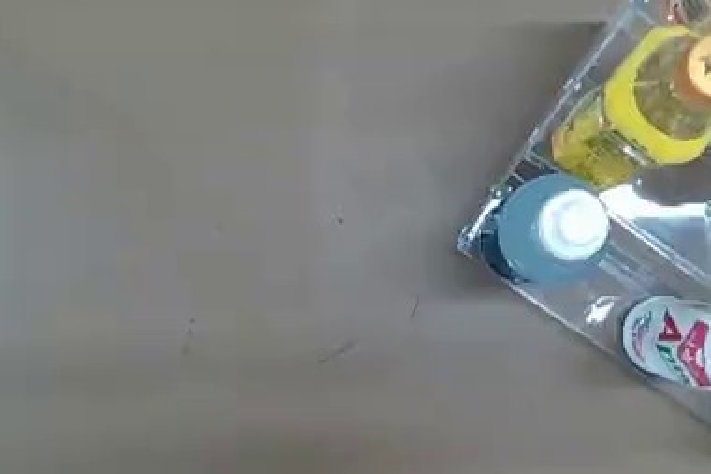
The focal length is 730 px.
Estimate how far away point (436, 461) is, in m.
0.641
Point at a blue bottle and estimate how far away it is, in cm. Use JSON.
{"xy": [545, 233], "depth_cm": 40.9}
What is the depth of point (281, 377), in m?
0.633
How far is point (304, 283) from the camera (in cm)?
62.7
